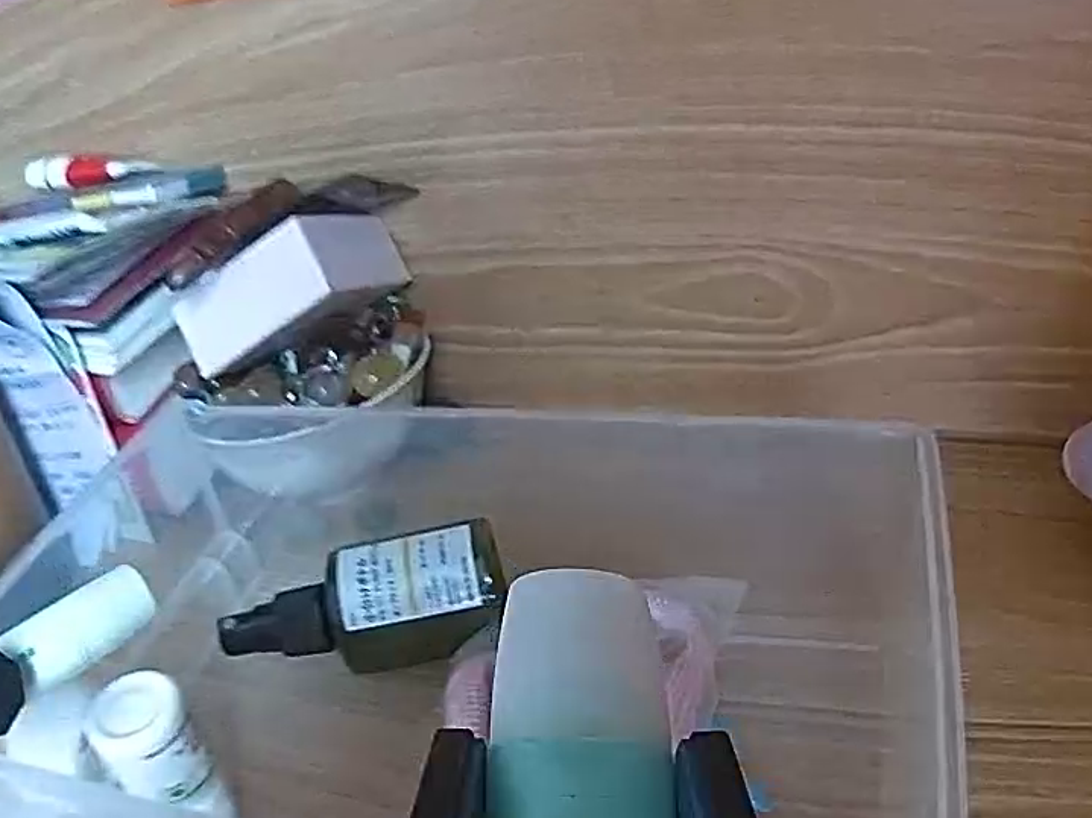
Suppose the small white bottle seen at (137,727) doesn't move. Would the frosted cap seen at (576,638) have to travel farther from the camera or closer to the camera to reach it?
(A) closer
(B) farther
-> (B) farther
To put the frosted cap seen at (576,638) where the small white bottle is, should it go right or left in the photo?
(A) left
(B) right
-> (A) left
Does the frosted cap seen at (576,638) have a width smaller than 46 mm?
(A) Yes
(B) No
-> (A) Yes
